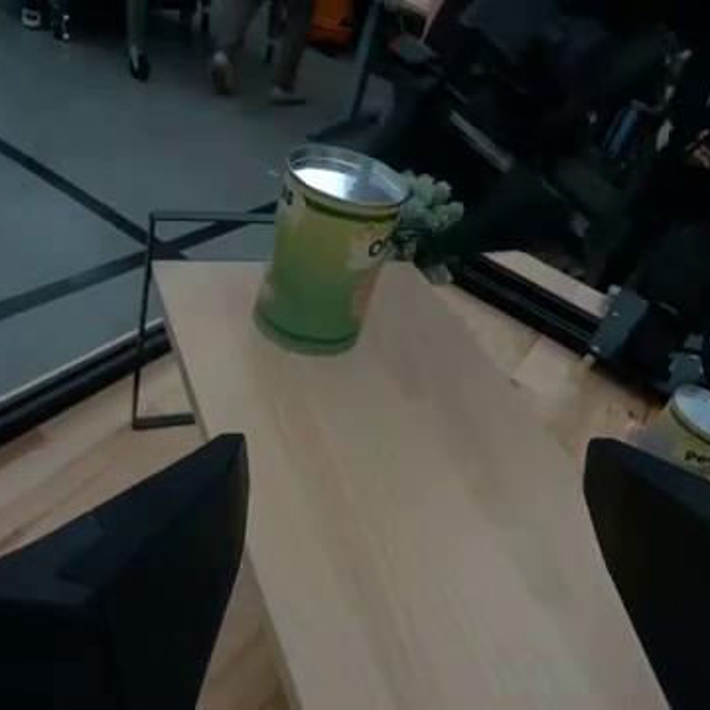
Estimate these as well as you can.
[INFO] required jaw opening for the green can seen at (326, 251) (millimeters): 59
